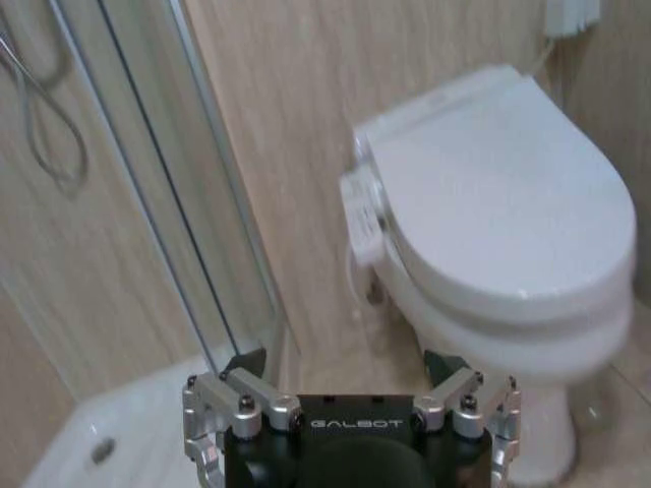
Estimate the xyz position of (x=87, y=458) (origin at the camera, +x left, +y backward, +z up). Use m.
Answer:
(0.797, -1.084, -0.519)

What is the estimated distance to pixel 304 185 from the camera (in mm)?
973

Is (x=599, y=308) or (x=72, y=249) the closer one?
(x=599, y=308)

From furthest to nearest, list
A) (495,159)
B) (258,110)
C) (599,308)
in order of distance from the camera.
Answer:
(258,110)
(495,159)
(599,308)

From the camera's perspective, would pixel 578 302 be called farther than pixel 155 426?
No

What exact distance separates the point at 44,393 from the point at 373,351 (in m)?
1.112

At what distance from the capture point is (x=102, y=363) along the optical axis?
1.125 meters

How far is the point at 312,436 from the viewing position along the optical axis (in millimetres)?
120

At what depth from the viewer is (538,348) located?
422mm

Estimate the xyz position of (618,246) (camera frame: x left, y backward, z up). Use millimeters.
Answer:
(-361, -410, 2)

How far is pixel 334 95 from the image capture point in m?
0.903

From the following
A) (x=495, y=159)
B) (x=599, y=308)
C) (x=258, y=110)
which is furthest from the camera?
(x=258, y=110)

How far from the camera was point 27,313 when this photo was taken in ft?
3.484

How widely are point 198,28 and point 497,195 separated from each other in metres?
0.770

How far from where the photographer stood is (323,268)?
105.0cm

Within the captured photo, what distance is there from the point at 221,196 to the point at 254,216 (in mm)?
104

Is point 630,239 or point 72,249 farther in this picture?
point 72,249

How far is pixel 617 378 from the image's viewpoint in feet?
2.577

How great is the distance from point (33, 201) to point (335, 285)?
36.01 inches

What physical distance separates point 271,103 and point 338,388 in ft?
2.254

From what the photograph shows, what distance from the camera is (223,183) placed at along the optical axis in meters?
0.956

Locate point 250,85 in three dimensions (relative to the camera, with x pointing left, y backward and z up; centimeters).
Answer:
(21.1, -89.1, 33.0)

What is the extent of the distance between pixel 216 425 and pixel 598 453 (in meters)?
0.872
